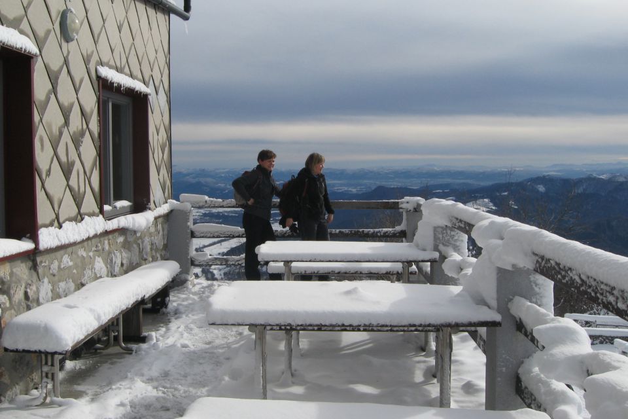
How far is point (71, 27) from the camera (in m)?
4.344
